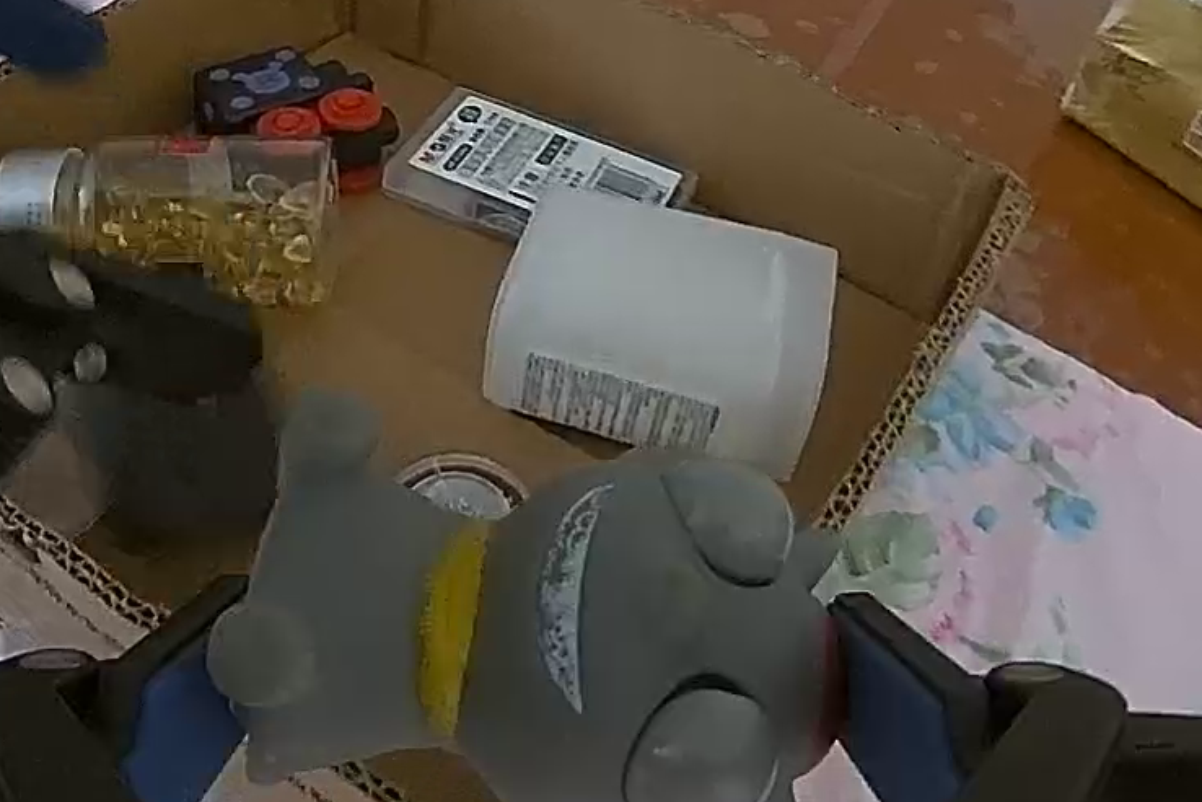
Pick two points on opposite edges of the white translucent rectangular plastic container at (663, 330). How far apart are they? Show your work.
Physical size ≈ 8.3 cm
Edge pixels: (497, 290), (826, 368)
Size in pixels = √((826 - 497)² + (368 - 290)²) = 338 px
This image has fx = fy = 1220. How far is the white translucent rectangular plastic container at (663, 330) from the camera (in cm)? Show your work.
Depth = focal length · physical size / size in pixels = 1220 · 8.3 / 338 = 30.0 cm
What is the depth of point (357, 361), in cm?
33.0
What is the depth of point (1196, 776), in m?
0.081
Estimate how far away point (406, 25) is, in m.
0.420
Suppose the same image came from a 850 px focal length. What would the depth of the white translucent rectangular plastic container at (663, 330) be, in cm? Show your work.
Depth = focal length · physical size / size in pixels = 850 · 8.3 / 338 = 20.9 cm
